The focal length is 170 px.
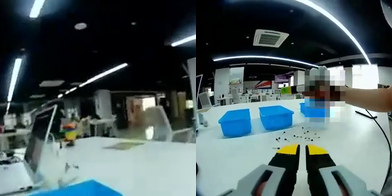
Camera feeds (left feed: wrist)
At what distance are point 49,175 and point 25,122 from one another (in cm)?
502.4

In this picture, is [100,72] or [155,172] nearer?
[155,172]

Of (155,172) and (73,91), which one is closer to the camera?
(155,172)

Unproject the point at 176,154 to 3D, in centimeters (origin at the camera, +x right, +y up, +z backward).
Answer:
(34.9, -23.4, -66.7)

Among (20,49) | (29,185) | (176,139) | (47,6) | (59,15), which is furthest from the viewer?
(20,49)

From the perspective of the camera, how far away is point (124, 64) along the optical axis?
4972 mm

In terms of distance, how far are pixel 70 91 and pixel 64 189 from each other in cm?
493.2

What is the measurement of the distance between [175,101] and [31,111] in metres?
4.384

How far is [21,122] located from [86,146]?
15.226ft

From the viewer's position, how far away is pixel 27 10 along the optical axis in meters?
2.349

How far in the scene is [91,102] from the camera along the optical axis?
508.1 centimetres

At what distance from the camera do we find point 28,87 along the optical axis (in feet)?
17.435

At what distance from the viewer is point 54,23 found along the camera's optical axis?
2860 millimetres

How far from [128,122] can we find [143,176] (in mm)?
4448

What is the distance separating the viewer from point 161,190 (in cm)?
36.6

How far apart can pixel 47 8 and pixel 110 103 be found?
3.217 meters

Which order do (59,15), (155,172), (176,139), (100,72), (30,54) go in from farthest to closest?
(100,72), (30,54), (59,15), (176,139), (155,172)

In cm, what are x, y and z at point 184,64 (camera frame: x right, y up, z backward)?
(262.1, 108.3, -470.4)

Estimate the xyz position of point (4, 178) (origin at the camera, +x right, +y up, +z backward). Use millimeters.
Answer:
(-340, -283, -508)

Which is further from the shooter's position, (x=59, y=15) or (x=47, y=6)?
(x=59, y=15)

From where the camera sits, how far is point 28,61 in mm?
4214

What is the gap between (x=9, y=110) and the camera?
17.093 feet

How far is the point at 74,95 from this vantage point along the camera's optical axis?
203.40 inches
